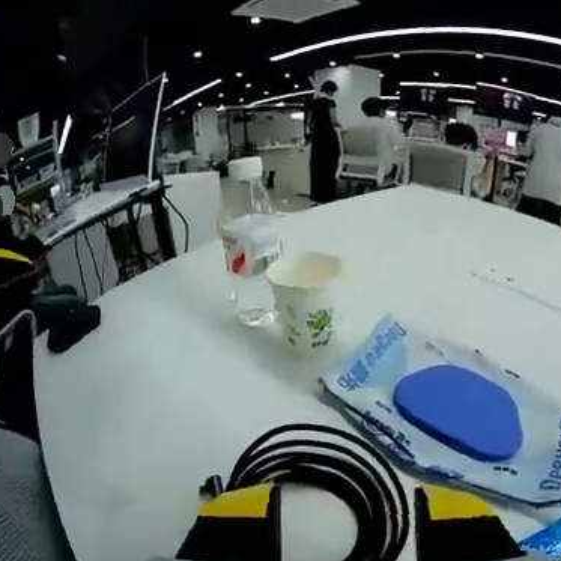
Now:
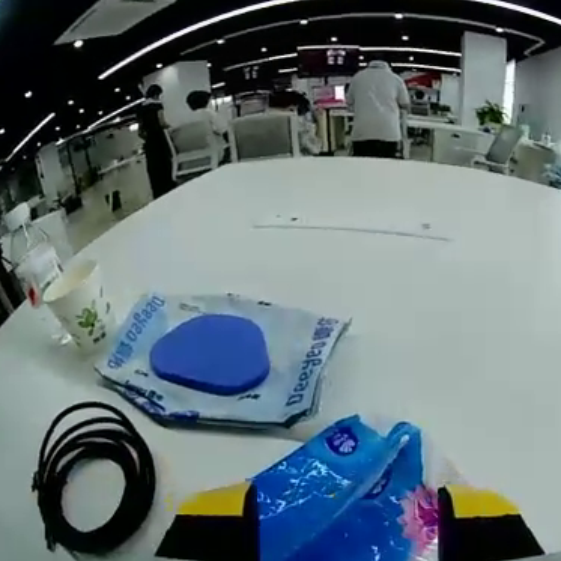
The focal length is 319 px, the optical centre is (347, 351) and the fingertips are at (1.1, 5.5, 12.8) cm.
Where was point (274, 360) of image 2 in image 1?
[527, 438]
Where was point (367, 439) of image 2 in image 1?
out of view
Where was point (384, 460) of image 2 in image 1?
out of view
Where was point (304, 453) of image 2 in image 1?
[549, 534]
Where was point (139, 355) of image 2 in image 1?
[377, 384]
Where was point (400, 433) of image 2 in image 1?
out of view
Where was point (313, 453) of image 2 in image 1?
[557, 536]
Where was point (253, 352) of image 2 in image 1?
[508, 424]
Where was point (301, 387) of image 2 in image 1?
[557, 474]
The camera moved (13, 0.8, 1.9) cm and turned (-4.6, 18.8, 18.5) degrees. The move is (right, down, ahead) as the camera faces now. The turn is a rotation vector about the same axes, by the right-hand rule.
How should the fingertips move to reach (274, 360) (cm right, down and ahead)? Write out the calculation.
Same point in image 1: (527, 438)
Lens distortion: too large to triangulate
Depth ≈ 23.6 cm
Right of the camera = (x − centre x) × depth ÷ focal length = (274 − 347) × 23.6 ÷ 319 = -5.4 cm
Down from the camera = (y − centre y) × depth ÷ focal length = (360 − 351) × 23.6 ÷ 319 = 0.7 cm
From the fingertips = (right, down, depth) − fingertips = (-5.4, 0.7, 23.6) − (1.1, 5.5, 12.8) = (-6.5, -4.8, 10.8) cm
Between the fingers? no
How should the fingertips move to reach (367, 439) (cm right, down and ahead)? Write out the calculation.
Same point in image 1: out of view, so can't triangulate
Depth ≈ 18.2 cm
Right of the camera ≈ 1.2 cm
Down from the camera ≈ 5.2 cm
From the fingertips = (right, down, depth) − fingertips = (1.2, 5.2, 18.2) − (1.1, 5.5, 12.8) = (0.1, -0.3, 5.4) cm
Between the fingers? no
